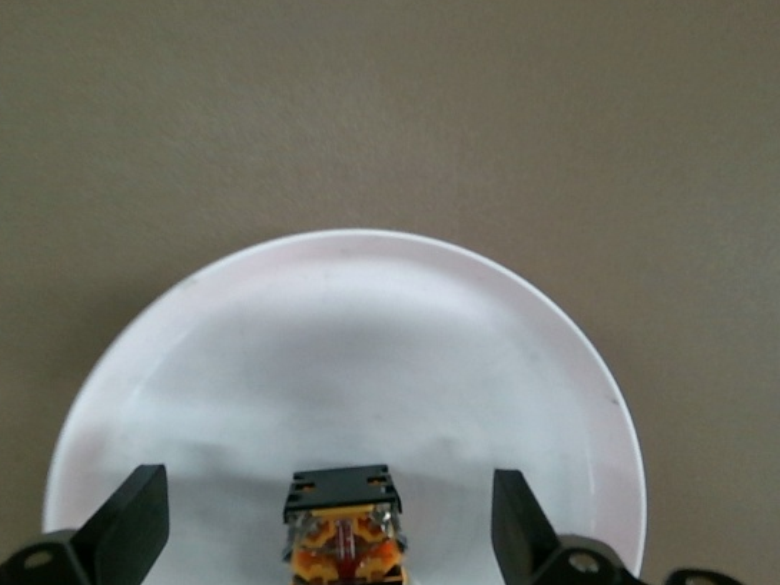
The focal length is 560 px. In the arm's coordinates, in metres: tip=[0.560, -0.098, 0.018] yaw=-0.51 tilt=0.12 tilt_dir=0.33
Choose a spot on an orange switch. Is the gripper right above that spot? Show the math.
Orange switch: at (342, 544)
Where the gripper would land: (334, 474)
Gap right in the picture ≈ 0.002 m
Gap up in the picture ≈ -0.014 m
Picture right, in the arm's axes = (cos(yaw), sin(yaw)) = (cos(-0.51), sin(-0.51)) = (0.873, -0.488)
Picture up, in the arm's axes = (-sin(yaw), cos(yaw)) = (0.488, 0.873)
Move = gap right × picture right + gap up × picture up = 0.002 × (0.873, -0.488) + (-0.014) × (0.488, 0.873) = (-0.005, -0.013) m
Target = tip + move = (0.560, -0.098) + (-0.005, -0.013) = (0.555, -0.111) m
Length of the move = √((-0.005)² + (-0.013)²) = 0.014 m
Lined up (within 0.02 m)? 0.014 < 0.02, so yes
